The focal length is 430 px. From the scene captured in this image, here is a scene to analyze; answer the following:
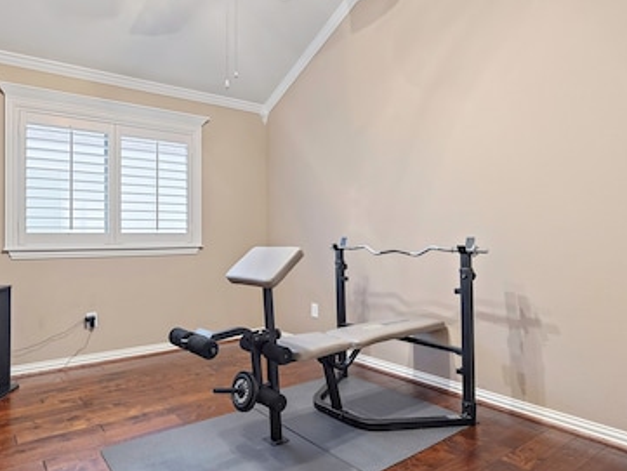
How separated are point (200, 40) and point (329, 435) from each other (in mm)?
3047

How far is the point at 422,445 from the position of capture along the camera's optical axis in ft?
7.16

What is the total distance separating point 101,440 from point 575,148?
9.41 ft

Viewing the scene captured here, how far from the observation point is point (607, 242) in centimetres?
233

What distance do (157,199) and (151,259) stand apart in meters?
0.54

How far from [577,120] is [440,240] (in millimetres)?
1010

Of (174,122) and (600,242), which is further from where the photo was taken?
(174,122)

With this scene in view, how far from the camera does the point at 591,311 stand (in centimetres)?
238

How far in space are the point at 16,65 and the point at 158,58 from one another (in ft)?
3.42

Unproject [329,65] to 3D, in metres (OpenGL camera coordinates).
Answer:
(0.10, 1.46, -3.72)

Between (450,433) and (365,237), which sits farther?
(365,237)

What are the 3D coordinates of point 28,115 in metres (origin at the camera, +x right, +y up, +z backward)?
(-2.14, 0.90, -3.02)

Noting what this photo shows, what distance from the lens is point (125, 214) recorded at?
3.50m

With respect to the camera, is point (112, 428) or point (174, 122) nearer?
point (112, 428)

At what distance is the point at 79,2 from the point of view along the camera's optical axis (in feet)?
9.11

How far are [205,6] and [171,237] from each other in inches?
74.9

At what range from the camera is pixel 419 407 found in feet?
8.75

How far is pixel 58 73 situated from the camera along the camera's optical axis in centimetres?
316

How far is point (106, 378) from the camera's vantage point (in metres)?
2.99

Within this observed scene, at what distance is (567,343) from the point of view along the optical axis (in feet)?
8.09

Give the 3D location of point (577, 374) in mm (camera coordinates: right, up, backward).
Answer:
(1350, -722, -2424)
